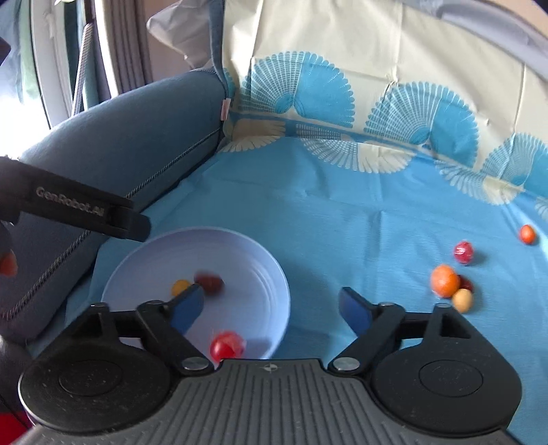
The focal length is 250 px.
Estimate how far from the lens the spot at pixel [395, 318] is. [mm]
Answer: 80 mm
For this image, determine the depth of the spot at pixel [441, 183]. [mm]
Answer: 422 mm
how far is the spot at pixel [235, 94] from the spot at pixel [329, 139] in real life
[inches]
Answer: 9.5 in
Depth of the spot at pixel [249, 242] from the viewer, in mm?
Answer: 287 mm
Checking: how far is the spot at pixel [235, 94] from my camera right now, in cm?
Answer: 53.8 cm
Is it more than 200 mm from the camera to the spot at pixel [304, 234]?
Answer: yes
